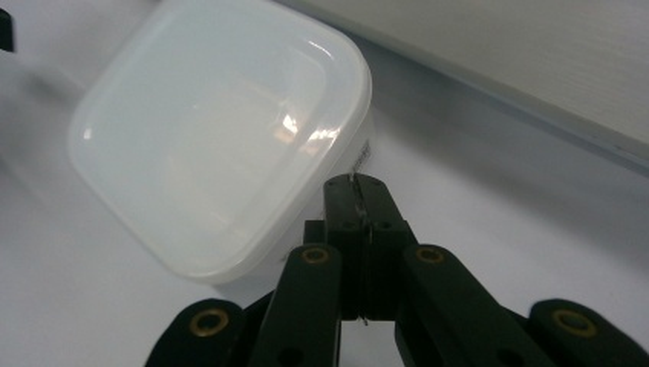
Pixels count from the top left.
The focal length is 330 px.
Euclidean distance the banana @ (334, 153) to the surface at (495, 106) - no banana in view
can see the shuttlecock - no
